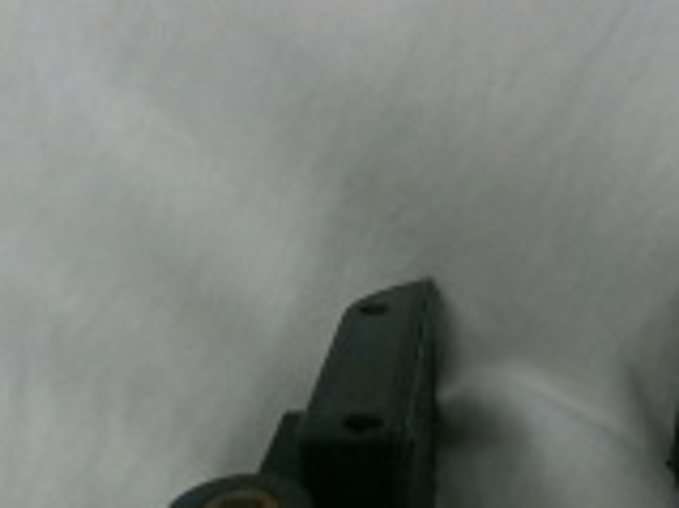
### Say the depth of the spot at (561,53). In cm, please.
12.3 cm

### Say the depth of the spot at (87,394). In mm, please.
154 mm

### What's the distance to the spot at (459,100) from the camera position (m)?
0.130 m

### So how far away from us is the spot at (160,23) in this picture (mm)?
161 mm

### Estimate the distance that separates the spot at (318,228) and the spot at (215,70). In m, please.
0.033 m

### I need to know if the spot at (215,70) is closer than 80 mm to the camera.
no

